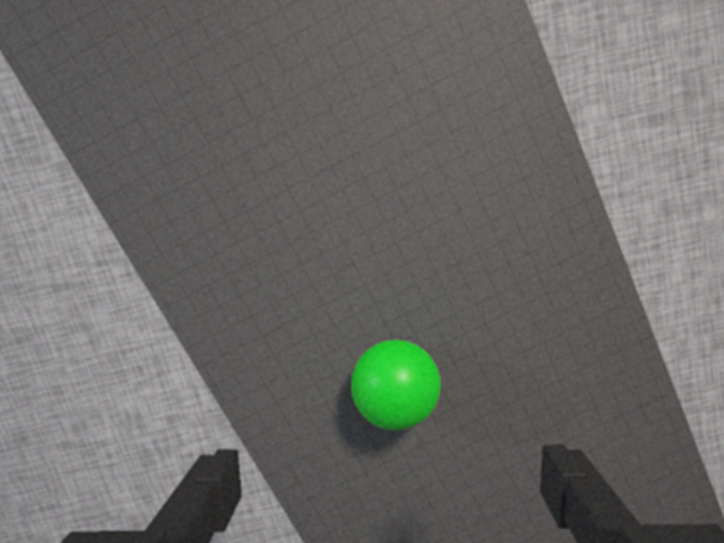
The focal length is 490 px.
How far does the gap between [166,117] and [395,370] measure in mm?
157

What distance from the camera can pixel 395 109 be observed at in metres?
0.236

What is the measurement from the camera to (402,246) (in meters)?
0.245

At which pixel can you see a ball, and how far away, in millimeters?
[395,384], 211 millimeters

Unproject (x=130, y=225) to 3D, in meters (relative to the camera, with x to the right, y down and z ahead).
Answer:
(-0.111, -0.021, 0.243)

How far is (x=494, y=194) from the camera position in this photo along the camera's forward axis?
242 millimetres

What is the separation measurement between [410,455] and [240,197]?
16.1cm

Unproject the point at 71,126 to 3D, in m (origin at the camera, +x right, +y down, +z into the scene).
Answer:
(-0.133, -0.066, 0.237)

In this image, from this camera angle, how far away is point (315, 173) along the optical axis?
0.240m

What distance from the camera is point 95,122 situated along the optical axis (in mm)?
237

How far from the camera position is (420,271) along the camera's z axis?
246 mm

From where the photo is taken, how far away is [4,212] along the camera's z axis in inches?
9.55

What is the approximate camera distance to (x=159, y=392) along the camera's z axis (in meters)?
0.255
